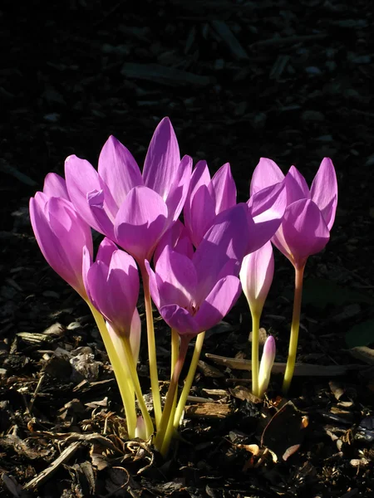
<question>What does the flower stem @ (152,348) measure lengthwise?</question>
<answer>~0.107 meters.</answer>
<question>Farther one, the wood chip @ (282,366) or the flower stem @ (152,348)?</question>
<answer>The wood chip.</answer>
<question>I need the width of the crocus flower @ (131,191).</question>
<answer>~0.074 meters.</answer>
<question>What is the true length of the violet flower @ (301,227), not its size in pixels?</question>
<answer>~0.142 meters.</answer>
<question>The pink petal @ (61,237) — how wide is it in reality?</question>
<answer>~0.032 meters.</answer>
